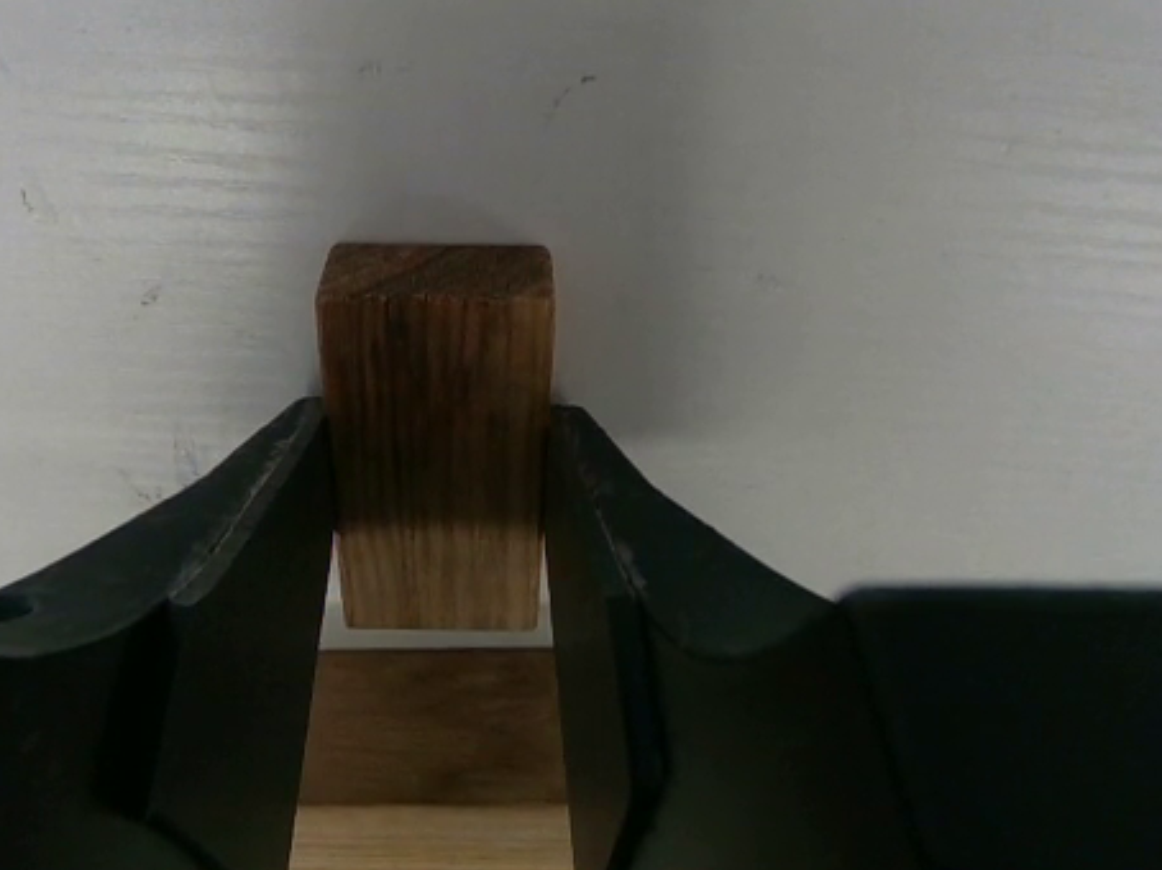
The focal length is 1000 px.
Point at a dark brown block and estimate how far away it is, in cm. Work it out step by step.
Position in the image: (433, 333)
Edges: (334, 436), (543, 436)
Apparent size = 543 - 334 = 209 px
True size ≈ 2.8 cm
Depth = focal length * true size / apparent size = 1000 * 2.8 / 209 = 13.4 cm
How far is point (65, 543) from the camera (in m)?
0.164
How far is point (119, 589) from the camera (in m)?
0.079
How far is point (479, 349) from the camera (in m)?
0.124
